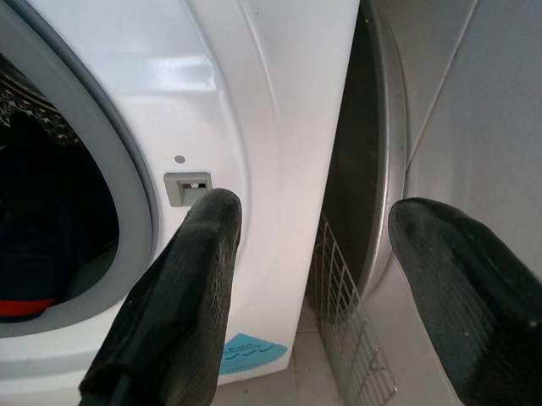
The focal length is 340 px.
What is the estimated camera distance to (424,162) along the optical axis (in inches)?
11.87

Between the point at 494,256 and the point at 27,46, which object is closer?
the point at 494,256

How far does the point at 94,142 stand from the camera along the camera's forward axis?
0.186 meters

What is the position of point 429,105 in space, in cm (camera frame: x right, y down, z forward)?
(13.7, -7.9, 28.8)

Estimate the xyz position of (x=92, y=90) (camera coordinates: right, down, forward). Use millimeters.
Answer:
(-87, -54, 169)

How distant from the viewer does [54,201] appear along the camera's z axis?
1.076 feet

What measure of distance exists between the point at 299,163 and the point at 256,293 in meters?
0.155

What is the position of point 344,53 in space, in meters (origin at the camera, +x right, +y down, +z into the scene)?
(0.036, -0.069, 0.163)

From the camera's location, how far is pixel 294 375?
57.1cm

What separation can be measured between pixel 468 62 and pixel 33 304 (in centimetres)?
39.7

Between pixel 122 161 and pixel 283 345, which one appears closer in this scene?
pixel 122 161

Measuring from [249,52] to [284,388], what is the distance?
1.813 feet

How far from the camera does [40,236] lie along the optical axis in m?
0.307

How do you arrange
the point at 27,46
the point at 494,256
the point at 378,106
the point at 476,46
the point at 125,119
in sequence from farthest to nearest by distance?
1. the point at 378,106
2. the point at 476,46
3. the point at 125,119
4. the point at 27,46
5. the point at 494,256

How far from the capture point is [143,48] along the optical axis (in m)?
0.155

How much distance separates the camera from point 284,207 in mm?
230

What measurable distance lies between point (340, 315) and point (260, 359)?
5.11 inches

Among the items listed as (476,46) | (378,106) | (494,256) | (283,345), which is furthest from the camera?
(283,345)

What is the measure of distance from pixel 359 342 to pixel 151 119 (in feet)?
1.355

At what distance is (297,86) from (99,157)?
0.386 ft

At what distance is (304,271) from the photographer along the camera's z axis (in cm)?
29.7

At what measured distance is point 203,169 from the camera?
0.672 feet

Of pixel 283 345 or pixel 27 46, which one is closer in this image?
pixel 27 46
